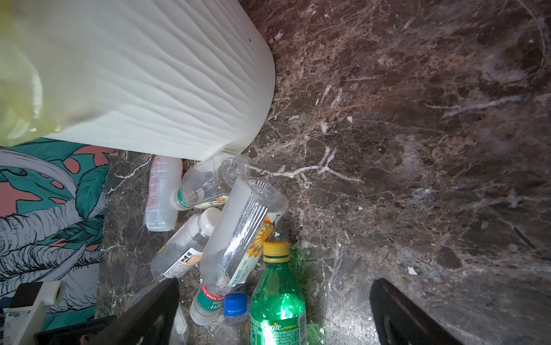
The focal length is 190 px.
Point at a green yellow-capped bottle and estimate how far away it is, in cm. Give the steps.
Location: (277, 298)
Opposite edges: (253, 294), (302, 292)
Apparent size = √((302 - 253)² + (294 - 292)²) = 49 px
True size ≈ 5.5 cm
Depth = focal length × true size / apparent size = 190 × 5.5 / 49 = 21.3 cm
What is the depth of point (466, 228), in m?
0.165
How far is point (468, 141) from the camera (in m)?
0.170
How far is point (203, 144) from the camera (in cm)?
25.4
